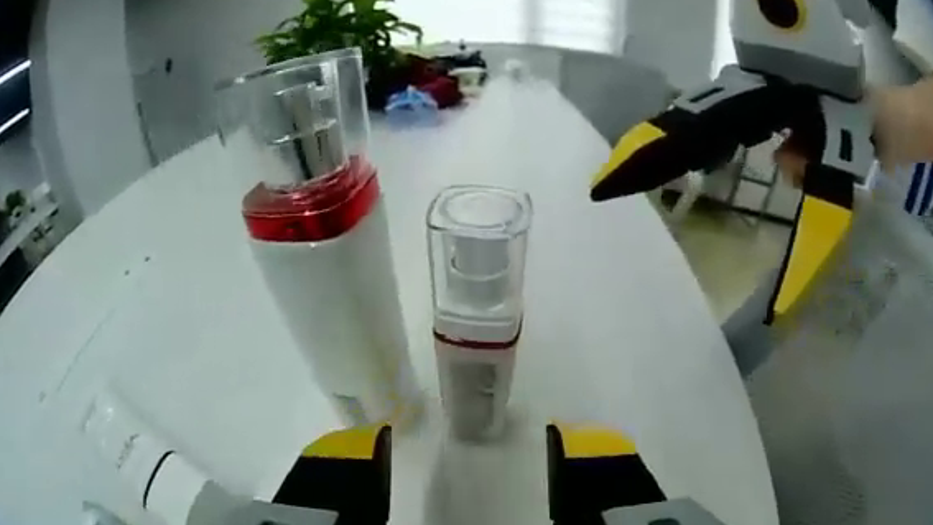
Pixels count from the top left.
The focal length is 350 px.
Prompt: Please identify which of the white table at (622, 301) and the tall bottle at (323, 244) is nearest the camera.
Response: tall bottle

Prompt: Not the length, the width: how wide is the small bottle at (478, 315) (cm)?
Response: 2.7

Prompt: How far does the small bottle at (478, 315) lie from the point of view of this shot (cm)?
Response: 10.1

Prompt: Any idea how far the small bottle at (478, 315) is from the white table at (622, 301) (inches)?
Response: 7.1

